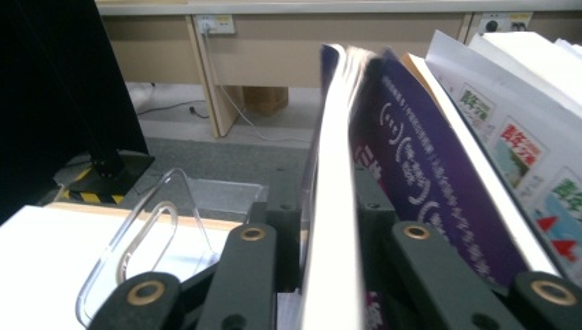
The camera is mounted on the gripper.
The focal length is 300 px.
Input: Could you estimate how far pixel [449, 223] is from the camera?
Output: 10cm
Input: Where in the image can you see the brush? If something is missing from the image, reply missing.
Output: missing
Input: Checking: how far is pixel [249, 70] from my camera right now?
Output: 148cm
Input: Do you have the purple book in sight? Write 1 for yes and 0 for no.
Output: 1
